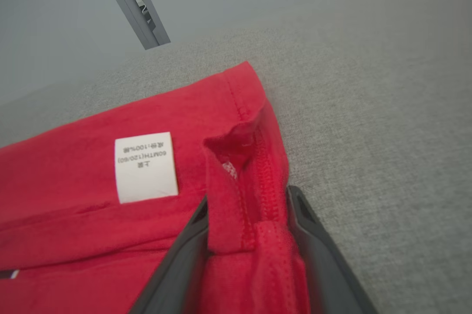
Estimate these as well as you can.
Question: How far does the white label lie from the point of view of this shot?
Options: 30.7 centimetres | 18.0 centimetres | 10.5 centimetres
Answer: 10.5 centimetres

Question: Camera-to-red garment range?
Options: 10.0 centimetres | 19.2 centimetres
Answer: 10.0 centimetres

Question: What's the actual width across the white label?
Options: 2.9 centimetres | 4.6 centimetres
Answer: 2.9 centimetres

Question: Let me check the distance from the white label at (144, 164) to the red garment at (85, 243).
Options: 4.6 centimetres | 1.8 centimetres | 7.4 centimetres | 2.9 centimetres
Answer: 4.6 centimetres

